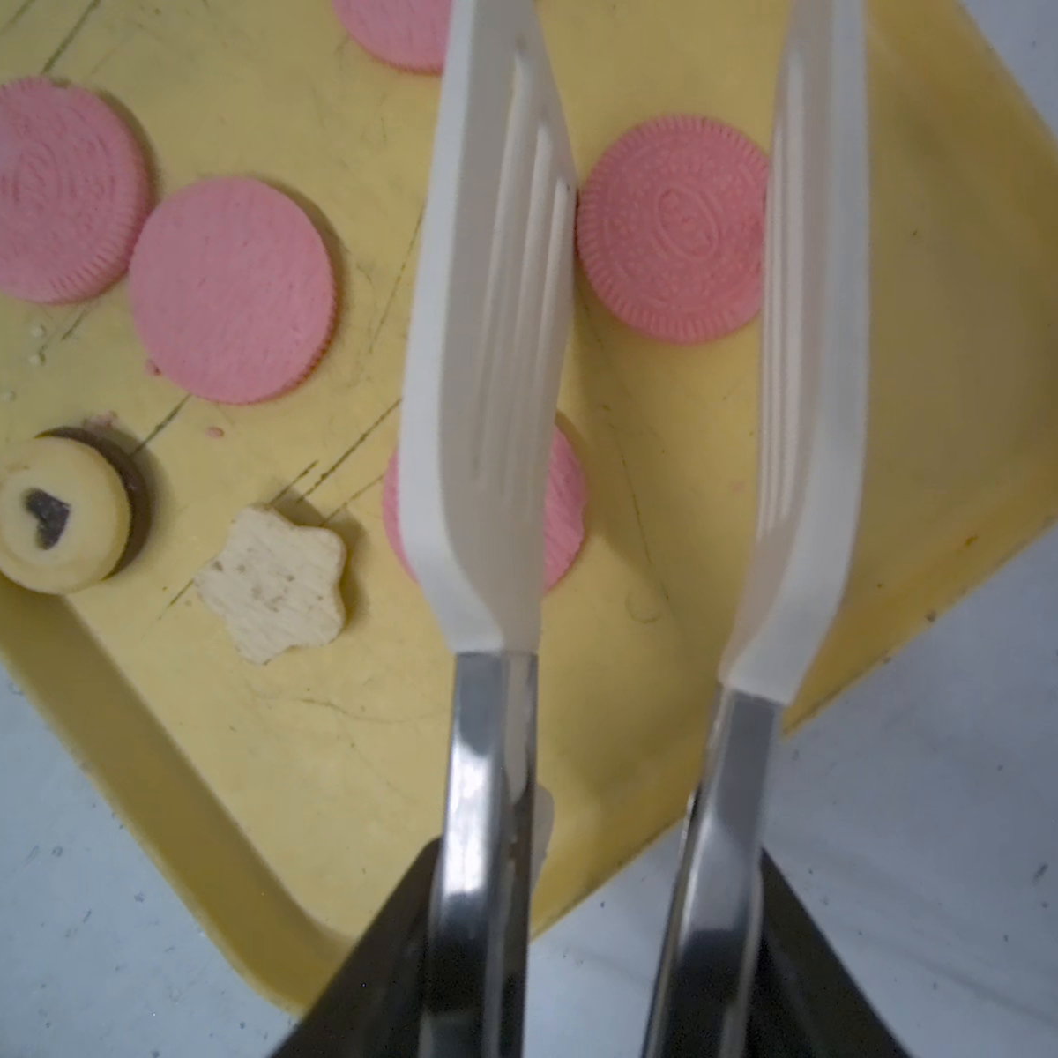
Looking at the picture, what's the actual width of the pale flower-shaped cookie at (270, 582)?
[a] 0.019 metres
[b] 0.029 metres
[b] 0.029 metres
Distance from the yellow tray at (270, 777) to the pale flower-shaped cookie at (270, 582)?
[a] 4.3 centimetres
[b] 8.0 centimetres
[a] 4.3 centimetres
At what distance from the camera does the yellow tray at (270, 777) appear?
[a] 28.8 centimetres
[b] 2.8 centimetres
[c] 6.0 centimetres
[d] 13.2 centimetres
[d] 13.2 centimetres
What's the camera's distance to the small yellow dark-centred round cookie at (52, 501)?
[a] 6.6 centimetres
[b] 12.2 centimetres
[b] 12.2 centimetres
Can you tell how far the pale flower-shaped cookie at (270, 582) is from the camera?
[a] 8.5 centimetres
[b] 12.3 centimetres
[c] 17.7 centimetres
[b] 12.3 centimetres
